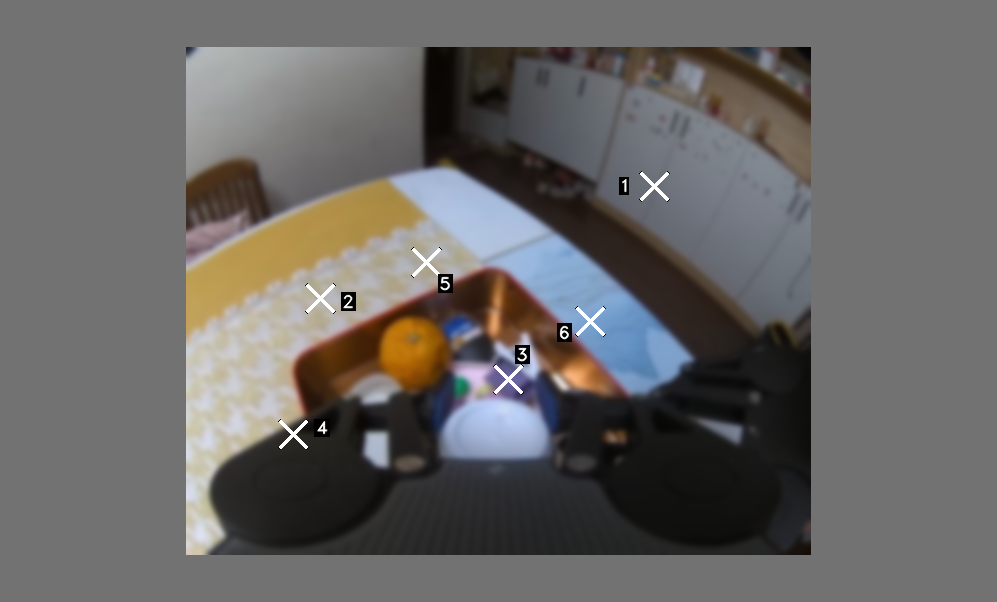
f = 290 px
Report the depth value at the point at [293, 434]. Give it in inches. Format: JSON {"estimate_in": 2.4}
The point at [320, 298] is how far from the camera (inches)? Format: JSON {"estimate_in": 10.9}
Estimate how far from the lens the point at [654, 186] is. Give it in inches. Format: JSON {"estimate_in": 59.5}
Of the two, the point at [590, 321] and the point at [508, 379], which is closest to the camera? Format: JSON {"estimate": "point at [508, 379]"}
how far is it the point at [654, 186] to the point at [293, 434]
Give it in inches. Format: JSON {"estimate_in": 76.6}
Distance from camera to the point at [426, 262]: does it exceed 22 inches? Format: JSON {"estimate": false}
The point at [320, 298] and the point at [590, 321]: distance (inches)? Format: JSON {"estimate_in": 11.5}
